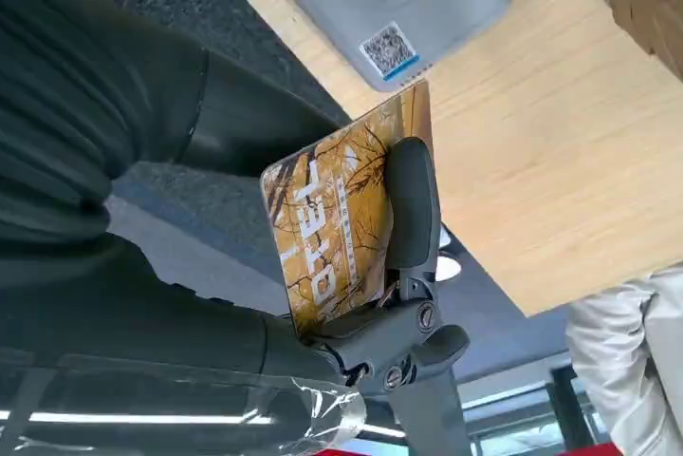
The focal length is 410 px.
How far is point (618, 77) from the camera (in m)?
0.279
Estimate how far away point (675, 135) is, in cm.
33.3
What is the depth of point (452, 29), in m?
0.204
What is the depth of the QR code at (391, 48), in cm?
20.5
